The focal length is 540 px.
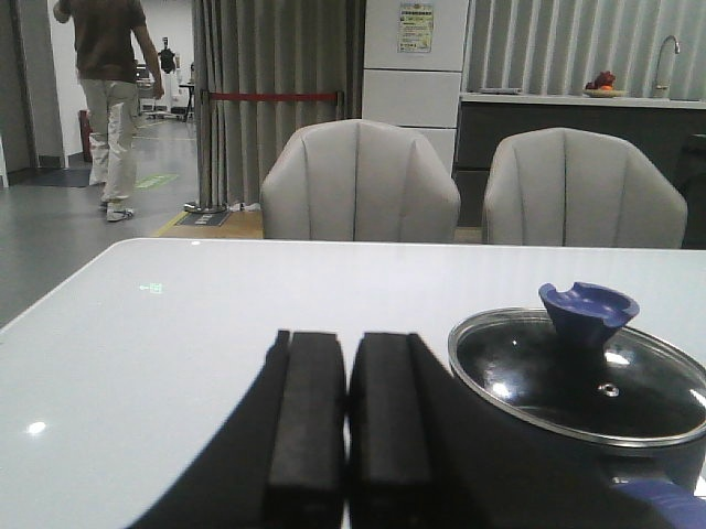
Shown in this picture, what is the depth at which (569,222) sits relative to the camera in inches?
53.90

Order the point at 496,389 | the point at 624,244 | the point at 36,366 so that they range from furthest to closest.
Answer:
the point at 624,244 > the point at 36,366 > the point at 496,389

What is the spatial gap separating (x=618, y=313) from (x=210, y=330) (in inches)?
16.23

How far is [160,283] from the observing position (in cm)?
72.0

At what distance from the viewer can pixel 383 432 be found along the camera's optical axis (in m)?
0.08

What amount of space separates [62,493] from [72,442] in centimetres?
5.4

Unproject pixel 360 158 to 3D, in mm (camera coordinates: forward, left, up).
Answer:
(1392, -16, 211)

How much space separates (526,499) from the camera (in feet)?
0.21

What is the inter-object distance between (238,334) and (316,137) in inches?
33.70

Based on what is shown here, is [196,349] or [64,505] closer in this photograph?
[64,505]

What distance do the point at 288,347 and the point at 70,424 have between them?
409 mm

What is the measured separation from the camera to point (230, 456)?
7.1 cm

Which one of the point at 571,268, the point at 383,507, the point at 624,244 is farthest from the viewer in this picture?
the point at 624,244

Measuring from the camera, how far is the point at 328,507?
7.1cm

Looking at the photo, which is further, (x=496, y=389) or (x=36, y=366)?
(x=36, y=366)

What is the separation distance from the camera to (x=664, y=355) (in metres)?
0.39

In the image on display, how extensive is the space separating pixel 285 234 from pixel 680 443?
107.1 cm

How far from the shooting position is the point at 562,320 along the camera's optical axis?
1.145 ft

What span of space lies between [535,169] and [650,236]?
306 mm

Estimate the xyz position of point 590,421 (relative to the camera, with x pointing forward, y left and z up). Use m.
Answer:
(0.304, -0.132, -0.101)

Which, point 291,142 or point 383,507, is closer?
point 383,507

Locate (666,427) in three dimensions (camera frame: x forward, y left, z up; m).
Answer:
(0.305, -0.175, -0.105)

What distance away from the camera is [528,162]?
4.426 feet
